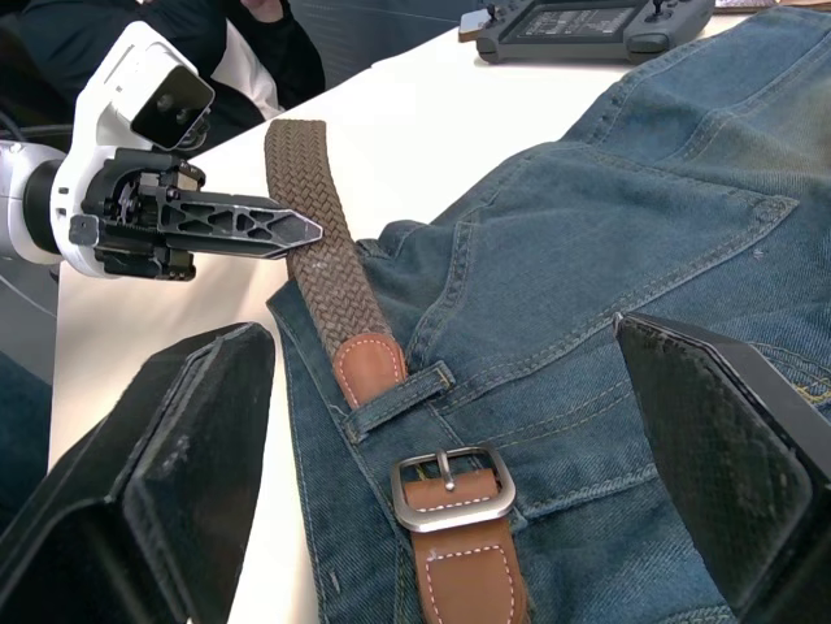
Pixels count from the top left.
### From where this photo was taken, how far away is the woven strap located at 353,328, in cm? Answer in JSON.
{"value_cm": 24.4}

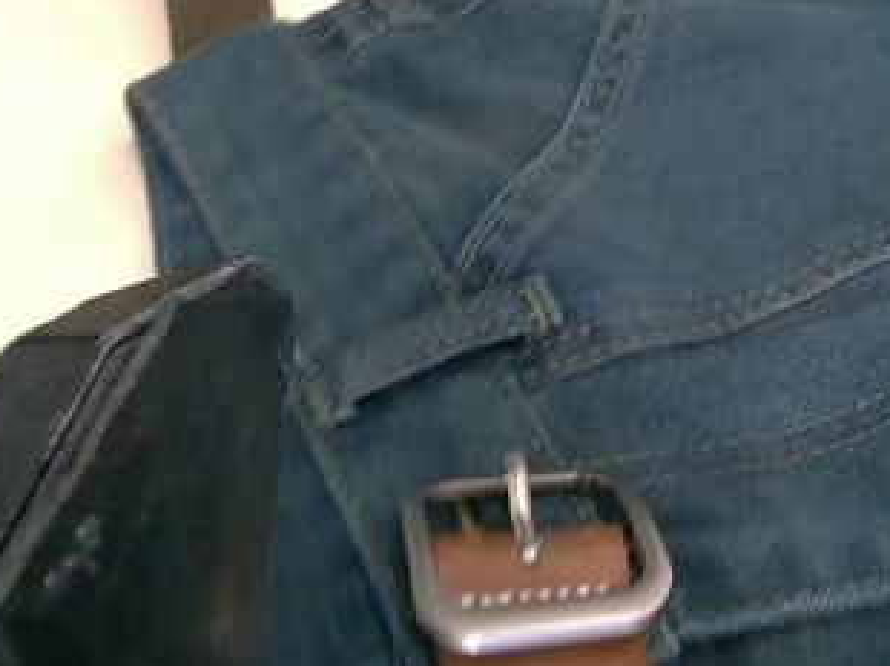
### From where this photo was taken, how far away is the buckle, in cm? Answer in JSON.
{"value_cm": 17.2}

